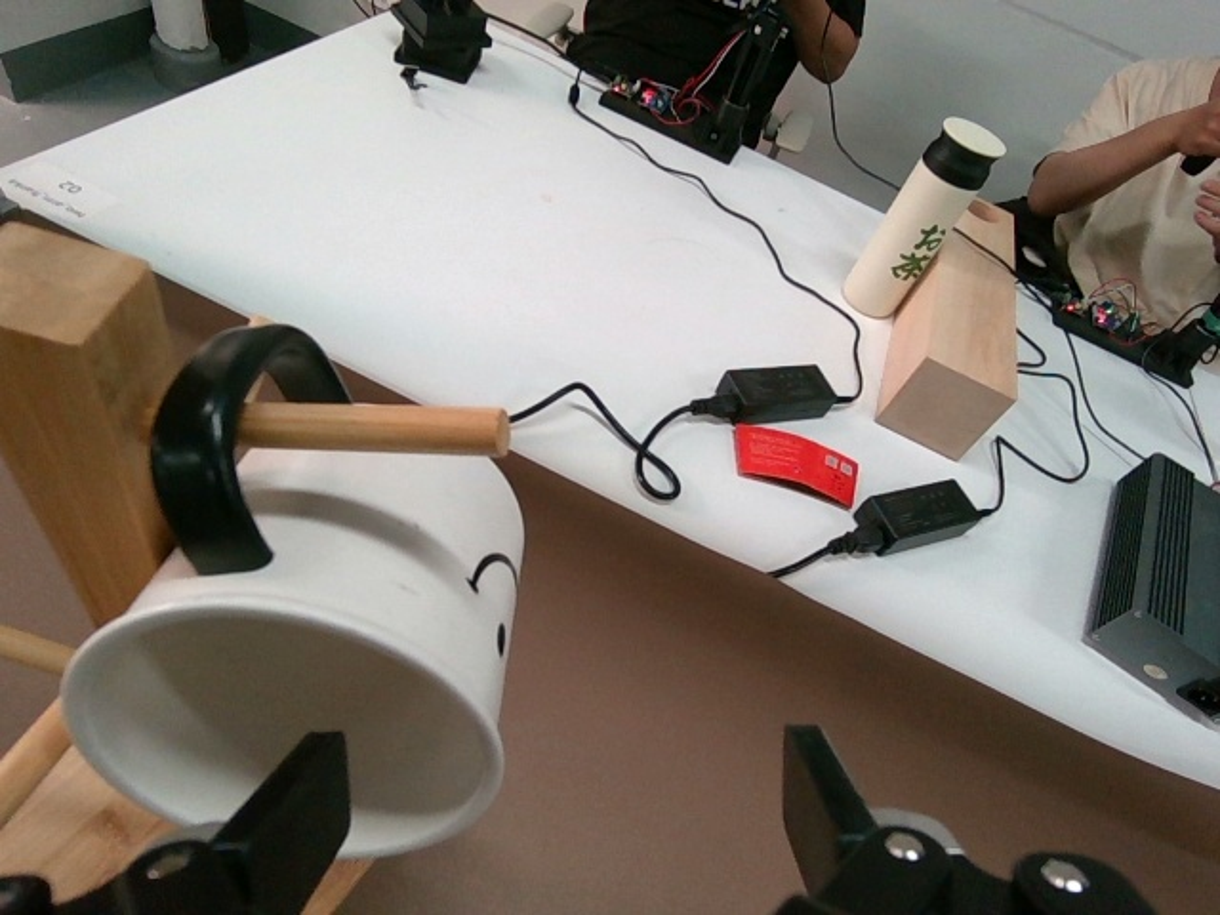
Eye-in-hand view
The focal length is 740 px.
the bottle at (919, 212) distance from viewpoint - 30 inches.
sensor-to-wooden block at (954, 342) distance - 28 inches.
